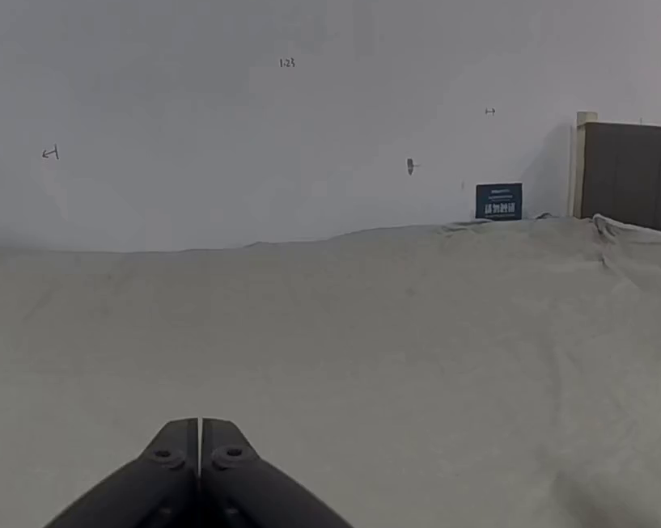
The z-distance from the camera to the spot at pixel (281, 95) is 44.4 inches.
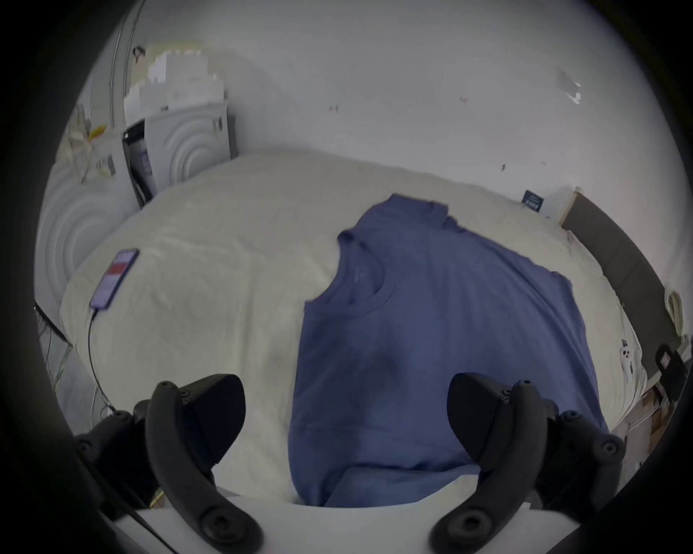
The z-distance from the camera to the spot at pixel (403, 430) is 6.7 inches.
